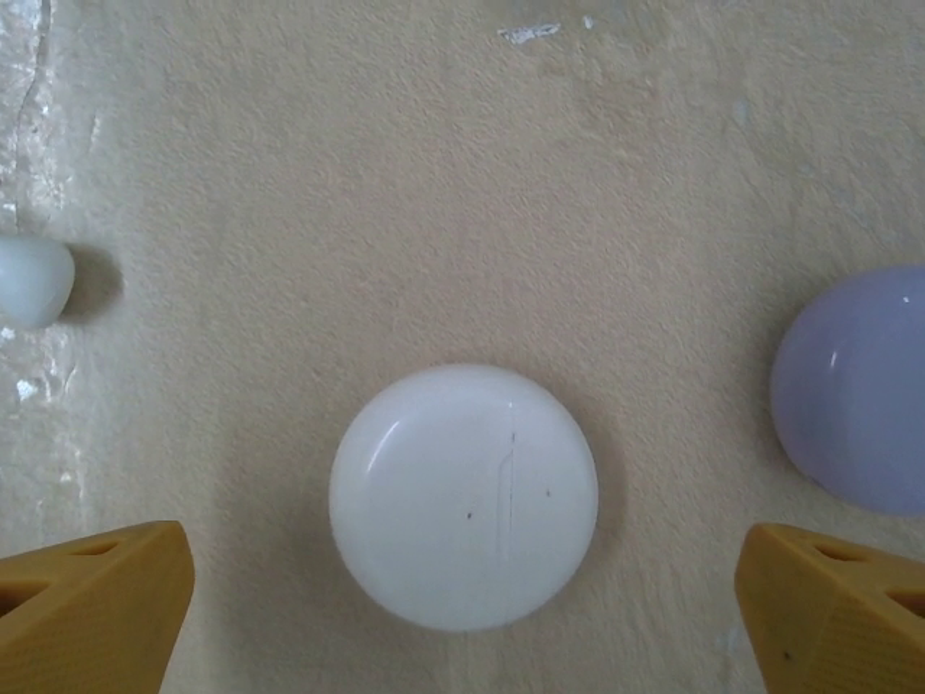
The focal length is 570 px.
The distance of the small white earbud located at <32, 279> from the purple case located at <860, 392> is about 5.9in.
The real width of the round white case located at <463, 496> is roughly 1.9in.
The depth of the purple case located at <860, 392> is 4.1in.
